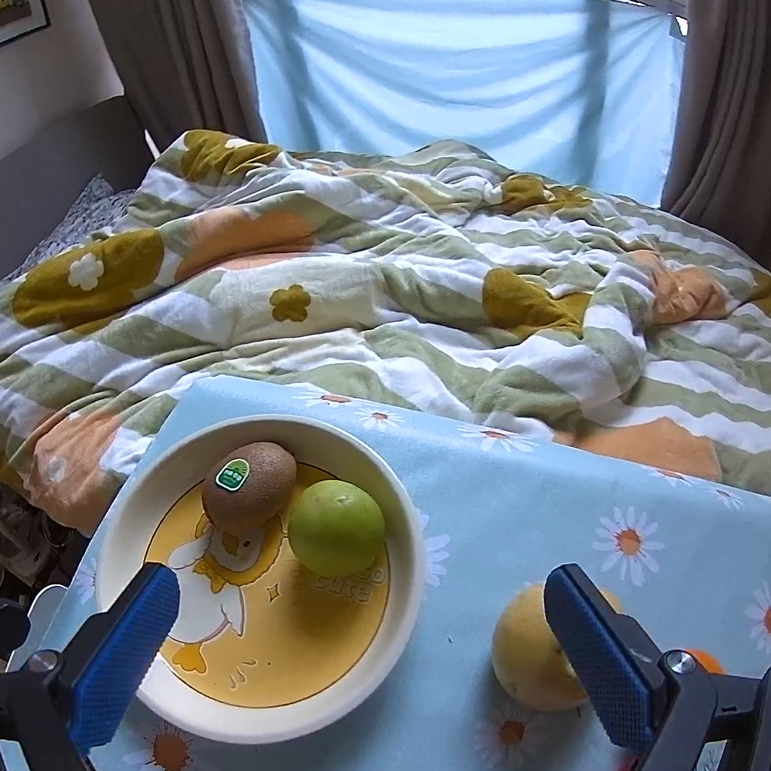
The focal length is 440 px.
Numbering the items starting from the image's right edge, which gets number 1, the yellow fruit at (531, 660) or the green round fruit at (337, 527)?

the yellow fruit

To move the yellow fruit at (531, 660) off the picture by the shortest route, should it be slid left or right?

right

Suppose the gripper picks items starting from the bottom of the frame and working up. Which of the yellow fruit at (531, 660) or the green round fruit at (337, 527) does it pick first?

the yellow fruit

